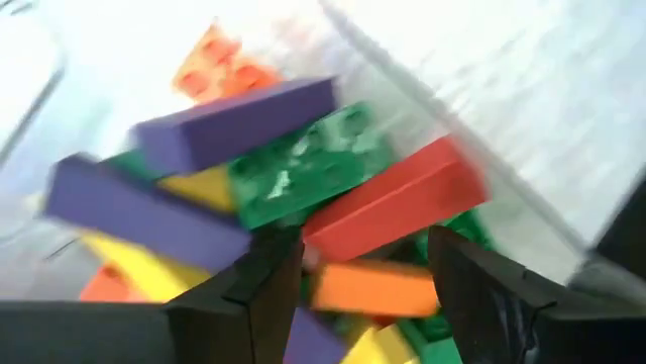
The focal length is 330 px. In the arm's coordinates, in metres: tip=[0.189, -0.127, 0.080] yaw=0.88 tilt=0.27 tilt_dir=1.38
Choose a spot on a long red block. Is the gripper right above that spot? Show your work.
Long red block: at (429, 187)
Where the gripper would land: (333, 215)
Gap right in the image ≈ 0.031 m
Gap up in the image ≈ 0.015 m
Image right, in the arm's axes = (cos(yaw), sin(yaw)) = (cos(0.88), sin(0.88)) = (0.637, 0.771)
Image up, in the arm's axes = (-sin(yaw), cos(yaw)) = (-0.771, 0.637)
Move = gap right × image right + gap up × image up = 0.031 × (0.637, 0.771) + 0.015 × (-0.771, 0.637) = (0.008, 0.033) m
New position = tip + move = (0.189, -0.127) + (0.008, 0.033) = (0.197, -0.094) m
Distance to move = √(0.008² + 0.033²) = 0.034 m
Lined up (within 0.02 m)? 0.034 ≥ 0.02, so no
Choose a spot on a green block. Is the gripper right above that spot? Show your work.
Green block: at (319, 161)
Where the gripper would land: (333, 215)
Gap right in the image ≈ -0.005 m
Gap up in the image ≈ 0.022 m
Image right, in the arm's axes = (cos(yaw), sin(yaw)) = (cos(0.88), sin(0.88)) = (0.637, 0.771)
Image up, in the arm's axes = (-sin(yaw), cos(yaw)) = (-0.771, 0.637)
Move = gap right × image right + gap up × image up = -0.005 × (0.637, 0.771) + 0.022 × (-0.771, 0.637) = (-0.020, 0.010) m
New position = tip + move = (0.189, -0.127) + (-0.020, 0.010) = (0.169, -0.117) m
Distance to move = √((-0.020)² + 0.010²) = 0.022 m
Lined up (within 0.02 m)? 0.022 ≥ 0.02, so no
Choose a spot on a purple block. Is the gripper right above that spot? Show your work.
Purple block: at (117, 205)
Where the gripper would land: (333, 215)
Gap right in the image ≈ -0.086 m
Gap up in the image ≈ 0.007 m
Image right, in the arm's axes = (cos(yaw), sin(yaw)) = (cos(0.88), sin(0.88)) = (0.637, 0.771)
Image up, in the arm's axes = (-sin(yaw), cos(yaw)) = (-0.771, 0.637)
Move = gap right × image right + gap up × image up = -0.086 × (0.637, 0.771) + 0.007 × (-0.771, 0.637) = (-0.060, -0.062) m
New position = tip + move = (0.189, -0.127) + (-0.060, -0.062) = (0.129, -0.189) m
Distance to move = √((-0.060)² + (-0.062)²) = 0.086 m
Lined up (within 0.02 m)? 0.086 ≥ 0.02, so no
